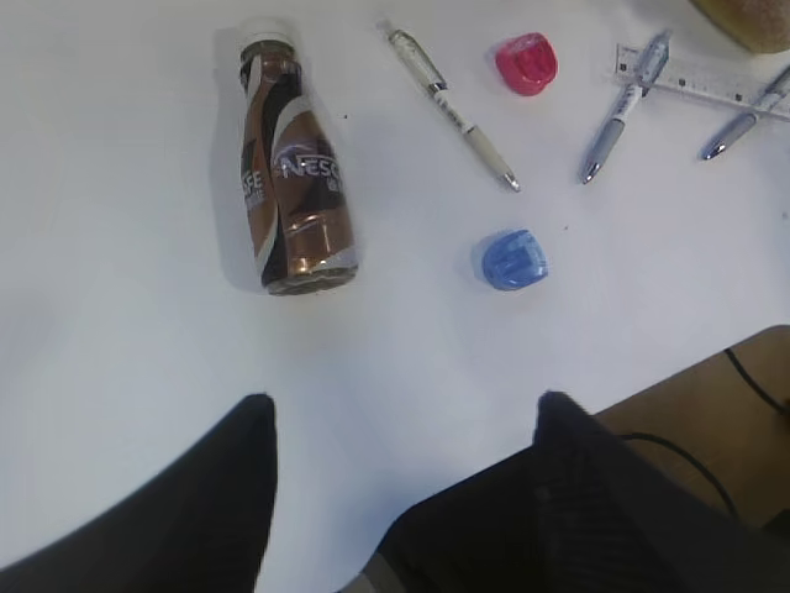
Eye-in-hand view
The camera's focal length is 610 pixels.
Locate the coffee and estimate the distance from the camera (cm). Write "can't see it" for anything that's not in the picture. Answer: (290, 172), 33.4 cm
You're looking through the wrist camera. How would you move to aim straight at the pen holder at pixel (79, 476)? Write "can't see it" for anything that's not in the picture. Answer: can't see it
